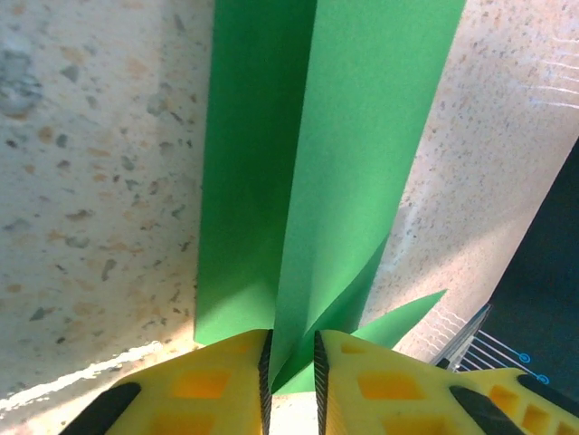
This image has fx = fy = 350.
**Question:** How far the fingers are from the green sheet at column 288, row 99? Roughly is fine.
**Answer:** The gap is 0.06 m.

